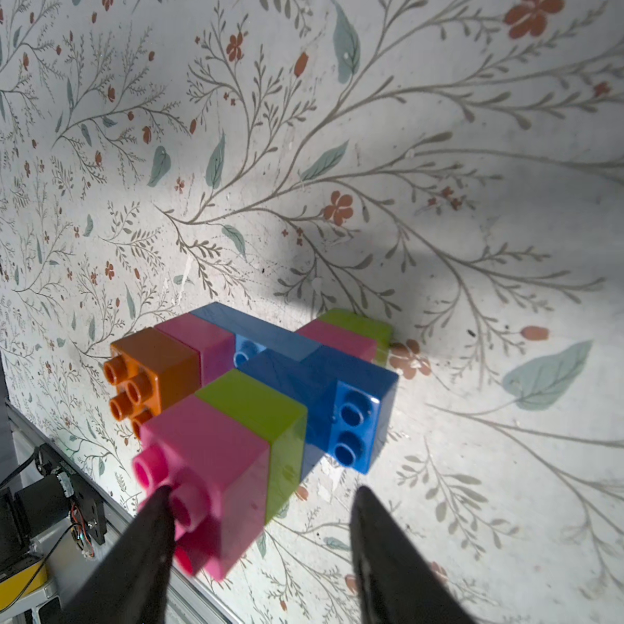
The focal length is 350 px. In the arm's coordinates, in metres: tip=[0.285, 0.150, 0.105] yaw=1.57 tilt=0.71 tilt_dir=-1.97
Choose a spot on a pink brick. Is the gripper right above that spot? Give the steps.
Pink brick: at (215, 465)
Where the gripper would land: (270, 504)
Error right in the image ≈ -0.007 m
Error up in the image ≈ 0.014 m
Image right, in the arm's axes = (cos(yaw), sin(yaw)) = (cos(1.57), sin(1.57)) = (0.001, 1.000)
Image up, in the arm's axes = (-sin(yaw), cos(yaw)) = (-1.000, 0.001)
Move = error right × image right + error up × image up = -0.007 × (0.001, 1.000) + 0.014 × (-1.000, 0.001) = (-0.014, -0.007) m
New position = tip + move = (0.285, 0.150) + (-0.014, -0.007) = (0.271, 0.143) m
Distance to move = √((-0.014)² + (-0.007)²) = 0.016 m
Lined up (within 0.02 m)? 0.016 < 0.02, so yes
